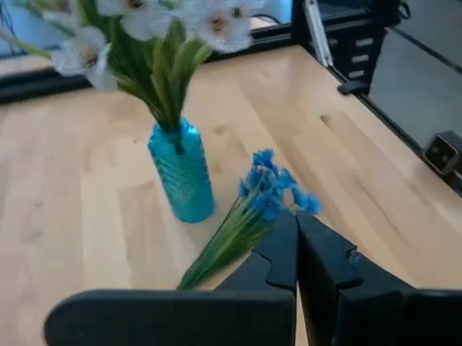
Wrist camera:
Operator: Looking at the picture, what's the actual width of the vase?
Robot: 52 mm
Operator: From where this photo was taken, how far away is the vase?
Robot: 321 mm
